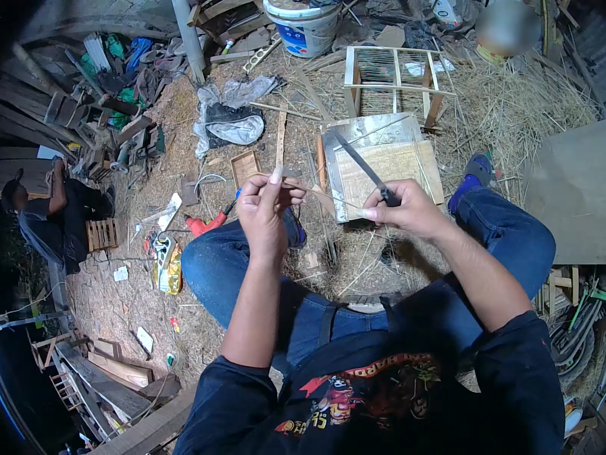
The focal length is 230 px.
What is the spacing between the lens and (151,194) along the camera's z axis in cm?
114.1

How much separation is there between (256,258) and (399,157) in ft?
1.61

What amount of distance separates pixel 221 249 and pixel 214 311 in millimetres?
130

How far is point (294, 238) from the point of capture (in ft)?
2.68

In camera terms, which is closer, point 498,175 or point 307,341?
point 307,341

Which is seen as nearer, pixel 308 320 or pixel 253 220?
pixel 253 220

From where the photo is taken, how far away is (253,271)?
33.4 centimetres

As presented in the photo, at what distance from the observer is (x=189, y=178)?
1040mm

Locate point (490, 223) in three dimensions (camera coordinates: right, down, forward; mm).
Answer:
(451, -14, 429)

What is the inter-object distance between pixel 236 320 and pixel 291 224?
501 mm

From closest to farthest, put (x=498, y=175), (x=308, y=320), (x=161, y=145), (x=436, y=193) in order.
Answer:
(x=308, y=320)
(x=436, y=193)
(x=498, y=175)
(x=161, y=145)

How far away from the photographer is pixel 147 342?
117.0cm

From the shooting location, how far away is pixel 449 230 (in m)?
0.28

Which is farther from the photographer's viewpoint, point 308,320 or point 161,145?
point 161,145

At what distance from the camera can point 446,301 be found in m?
0.39

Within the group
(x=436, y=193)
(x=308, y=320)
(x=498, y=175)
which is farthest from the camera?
(x=498, y=175)

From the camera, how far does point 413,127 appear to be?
24.44 inches

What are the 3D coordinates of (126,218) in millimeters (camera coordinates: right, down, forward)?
(-1195, -72, 1239)

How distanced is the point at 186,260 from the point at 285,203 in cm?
24.5

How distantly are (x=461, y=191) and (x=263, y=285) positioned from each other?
747 mm

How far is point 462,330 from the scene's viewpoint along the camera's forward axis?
1.112 feet

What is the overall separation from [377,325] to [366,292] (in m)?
0.35

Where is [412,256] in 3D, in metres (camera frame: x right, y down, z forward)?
(0.381, 0.100, 0.751)
